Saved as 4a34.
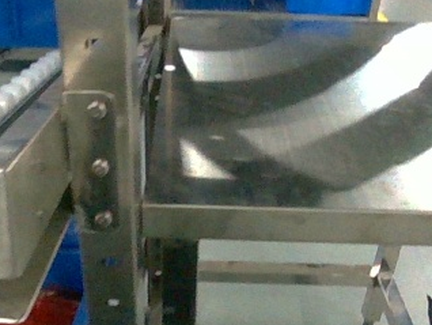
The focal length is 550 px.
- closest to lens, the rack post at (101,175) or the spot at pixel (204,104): The rack post at (101,175)
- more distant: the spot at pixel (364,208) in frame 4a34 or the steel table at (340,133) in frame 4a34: The steel table at (340,133) in frame 4a34
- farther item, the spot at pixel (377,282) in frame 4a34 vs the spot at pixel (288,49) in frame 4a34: The spot at pixel (377,282) in frame 4a34
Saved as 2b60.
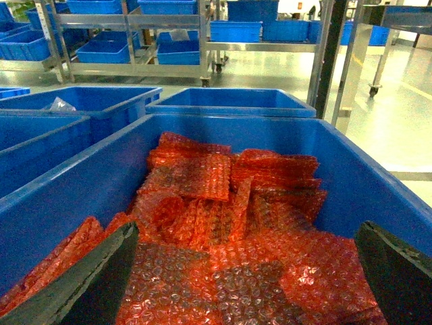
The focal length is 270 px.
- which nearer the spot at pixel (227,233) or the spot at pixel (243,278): The spot at pixel (243,278)
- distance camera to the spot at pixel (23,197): 22.7 centimeters
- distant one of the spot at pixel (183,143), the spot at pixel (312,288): The spot at pixel (183,143)
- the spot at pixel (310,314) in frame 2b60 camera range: 21.1 centimeters
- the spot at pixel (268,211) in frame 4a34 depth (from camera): 49.2 centimeters
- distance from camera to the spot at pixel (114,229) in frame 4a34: 44.9 centimeters
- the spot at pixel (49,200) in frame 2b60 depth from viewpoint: 25.5 centimeters
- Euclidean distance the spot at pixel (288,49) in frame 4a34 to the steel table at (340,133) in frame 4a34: 30.9 centimeters
